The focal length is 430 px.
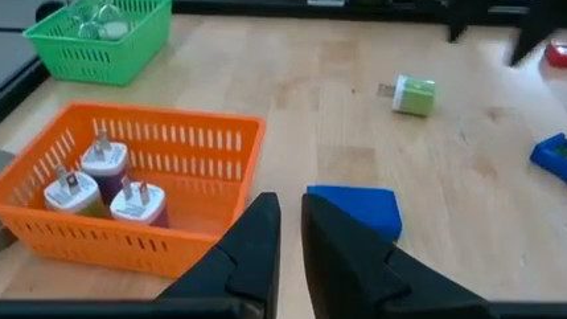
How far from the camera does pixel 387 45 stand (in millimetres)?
520

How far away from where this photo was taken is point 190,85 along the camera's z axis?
1.437ft

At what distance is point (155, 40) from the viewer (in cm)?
47.5

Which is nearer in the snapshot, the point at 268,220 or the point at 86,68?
the point at 268,220

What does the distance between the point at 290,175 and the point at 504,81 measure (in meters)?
0.272

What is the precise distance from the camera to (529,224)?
1.015ft

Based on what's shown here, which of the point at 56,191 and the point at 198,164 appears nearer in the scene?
the point at 56,191

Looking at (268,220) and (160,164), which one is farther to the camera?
(160,164)

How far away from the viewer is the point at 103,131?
0.974 feet

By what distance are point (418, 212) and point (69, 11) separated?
1.284 ft

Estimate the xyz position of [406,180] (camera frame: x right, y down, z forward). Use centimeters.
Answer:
(9.4, 1.6, 33.9)

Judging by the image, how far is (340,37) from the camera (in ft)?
1.766

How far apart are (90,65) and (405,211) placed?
32.7 cm

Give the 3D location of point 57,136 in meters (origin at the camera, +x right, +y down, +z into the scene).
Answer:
(-0.160, -0.016, 0.290)

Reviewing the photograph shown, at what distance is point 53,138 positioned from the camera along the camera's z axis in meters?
0.285

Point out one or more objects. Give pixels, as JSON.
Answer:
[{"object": "orange tray", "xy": [139, 176]}]

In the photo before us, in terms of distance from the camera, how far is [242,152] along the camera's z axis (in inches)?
12.16

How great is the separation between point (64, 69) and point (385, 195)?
1.127 ft
